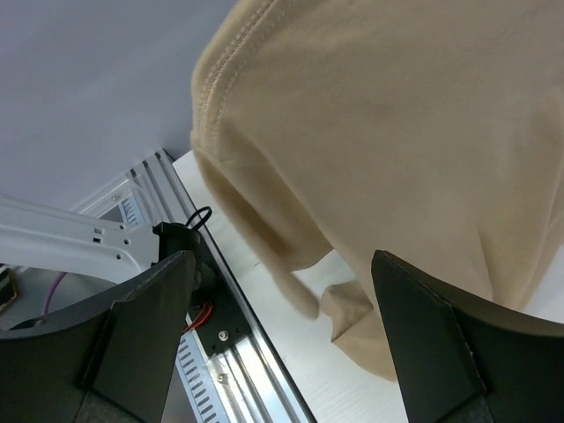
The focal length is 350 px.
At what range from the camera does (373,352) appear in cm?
38.8

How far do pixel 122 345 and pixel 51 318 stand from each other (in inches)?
0.68

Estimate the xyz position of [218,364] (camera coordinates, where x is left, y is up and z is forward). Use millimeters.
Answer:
(91, -201, 463)

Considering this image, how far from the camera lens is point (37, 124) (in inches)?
20.43

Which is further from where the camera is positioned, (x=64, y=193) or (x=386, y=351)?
(x=64, y=193)

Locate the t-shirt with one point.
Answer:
(379, 132)

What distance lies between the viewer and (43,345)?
2.33 inches

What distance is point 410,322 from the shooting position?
10.9 cm

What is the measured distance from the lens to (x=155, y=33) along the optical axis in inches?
19.79

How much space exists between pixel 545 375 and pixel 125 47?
1.929ft

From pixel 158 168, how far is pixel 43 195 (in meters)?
0.203

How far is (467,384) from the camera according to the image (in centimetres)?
7.5

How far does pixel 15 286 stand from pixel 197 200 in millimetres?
380

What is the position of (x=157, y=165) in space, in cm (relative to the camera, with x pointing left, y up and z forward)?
(24.7, 9.6, 66.2)

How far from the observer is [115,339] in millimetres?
83

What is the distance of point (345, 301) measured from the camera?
0.444 m

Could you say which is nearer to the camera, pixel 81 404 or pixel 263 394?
pixel 81 404

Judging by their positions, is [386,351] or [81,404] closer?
[81,404]
